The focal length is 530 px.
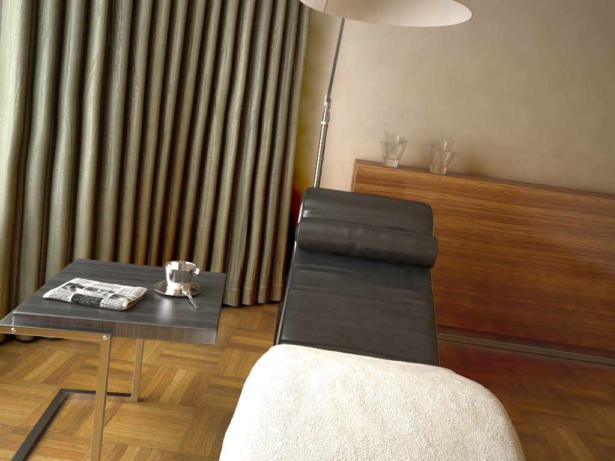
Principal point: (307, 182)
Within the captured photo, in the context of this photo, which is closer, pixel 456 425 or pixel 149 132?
pixel 456 425

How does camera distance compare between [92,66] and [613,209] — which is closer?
[92,66]

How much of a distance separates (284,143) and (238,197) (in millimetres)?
401

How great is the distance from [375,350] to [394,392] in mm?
634

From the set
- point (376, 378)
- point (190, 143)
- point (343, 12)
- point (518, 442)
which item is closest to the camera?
point (518, 442)

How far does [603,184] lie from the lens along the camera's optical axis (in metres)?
3.20

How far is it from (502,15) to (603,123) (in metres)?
0.89

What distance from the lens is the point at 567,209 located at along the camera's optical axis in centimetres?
279

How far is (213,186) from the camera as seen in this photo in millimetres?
2790

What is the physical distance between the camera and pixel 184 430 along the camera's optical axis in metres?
1.81

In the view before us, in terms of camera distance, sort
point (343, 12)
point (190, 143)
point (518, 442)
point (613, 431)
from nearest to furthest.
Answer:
point (518, 442)
point (343, 12)
point (613, 431)
point (190, 143)

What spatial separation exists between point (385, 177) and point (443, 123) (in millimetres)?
651

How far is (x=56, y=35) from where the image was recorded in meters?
2.11

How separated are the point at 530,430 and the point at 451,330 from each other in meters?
0.85

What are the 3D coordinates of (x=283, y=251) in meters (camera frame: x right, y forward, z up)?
(-0.14, 3.09, -0.40)

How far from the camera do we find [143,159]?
2482 mm

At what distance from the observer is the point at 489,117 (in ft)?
10.5

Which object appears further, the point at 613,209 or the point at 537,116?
the point at 537,116

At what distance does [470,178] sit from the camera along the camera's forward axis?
2.88 meters

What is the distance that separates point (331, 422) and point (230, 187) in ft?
6.03

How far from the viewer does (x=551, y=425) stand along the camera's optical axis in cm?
216

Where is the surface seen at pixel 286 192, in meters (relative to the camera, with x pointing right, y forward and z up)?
(-0.12, 3.06, -0.06)

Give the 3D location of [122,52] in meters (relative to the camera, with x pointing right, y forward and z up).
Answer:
(-0.79, 2.28, 0.56)
